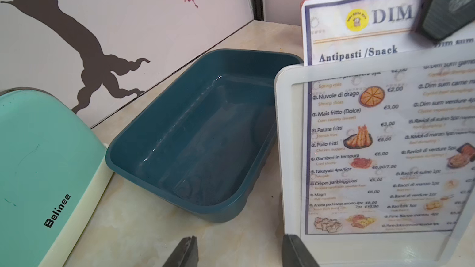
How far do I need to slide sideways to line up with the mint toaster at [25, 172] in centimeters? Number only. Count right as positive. -25.9
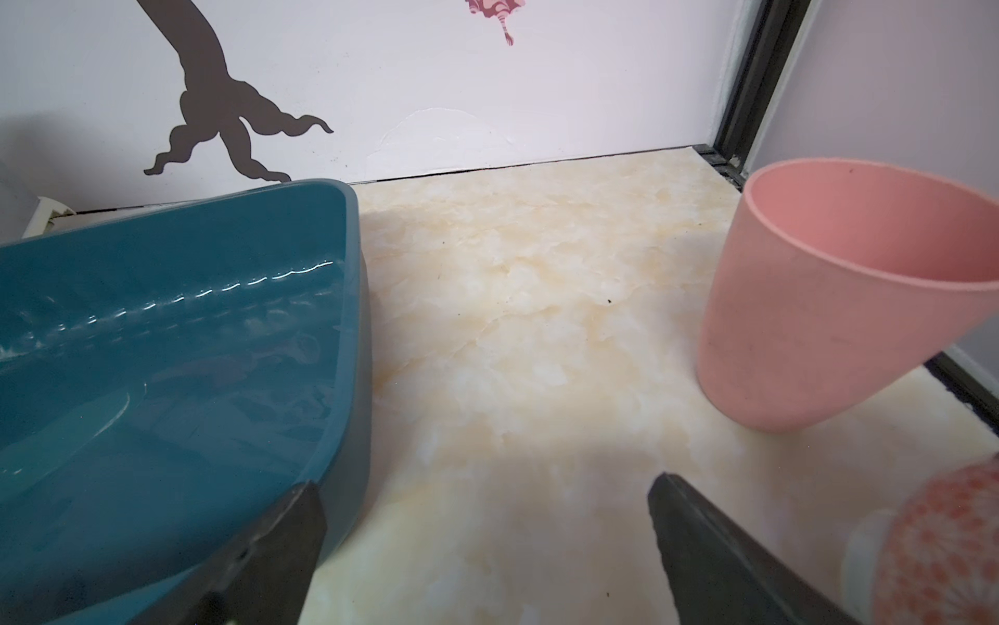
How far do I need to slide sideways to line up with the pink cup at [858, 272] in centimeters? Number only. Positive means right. 11.6
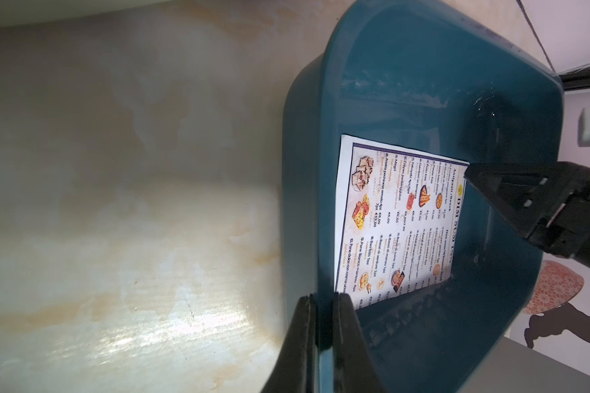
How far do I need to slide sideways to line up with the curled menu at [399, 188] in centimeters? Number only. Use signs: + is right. 7.2
